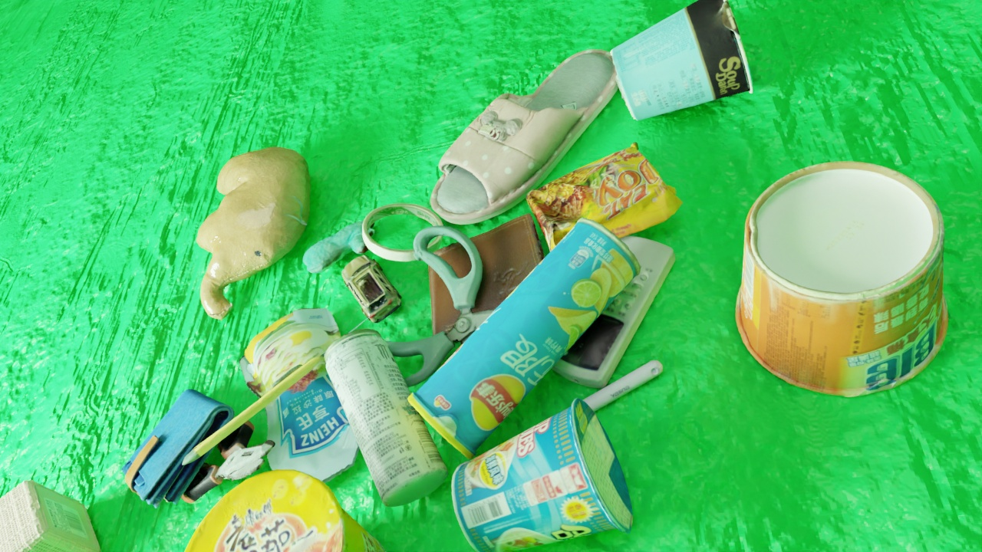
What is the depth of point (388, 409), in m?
0.571
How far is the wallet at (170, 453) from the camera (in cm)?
67.4
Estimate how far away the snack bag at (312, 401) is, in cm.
67.8
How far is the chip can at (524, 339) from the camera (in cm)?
58.1
